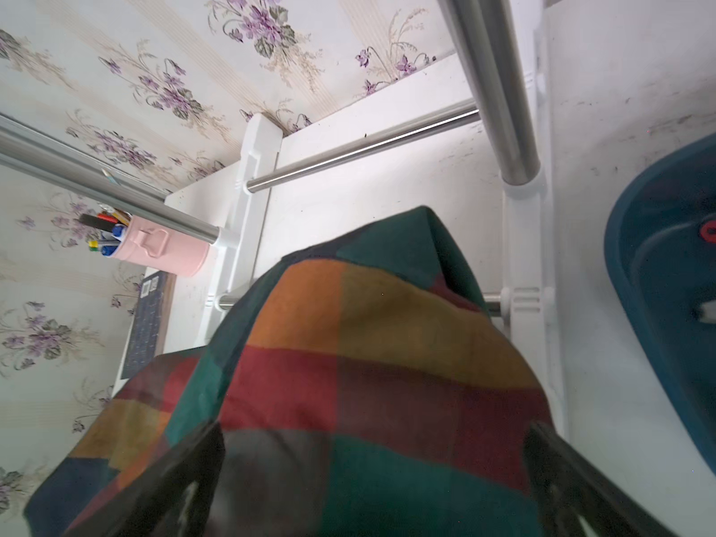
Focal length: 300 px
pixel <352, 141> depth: 0.374 m.
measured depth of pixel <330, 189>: 0.383 m.
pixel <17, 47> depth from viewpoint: 0.422 m.
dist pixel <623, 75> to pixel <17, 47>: 0.705 m.
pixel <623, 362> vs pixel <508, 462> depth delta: 0.087 m.
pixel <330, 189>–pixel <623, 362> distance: 0.319 m.
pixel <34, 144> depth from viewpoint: 0.563 m.
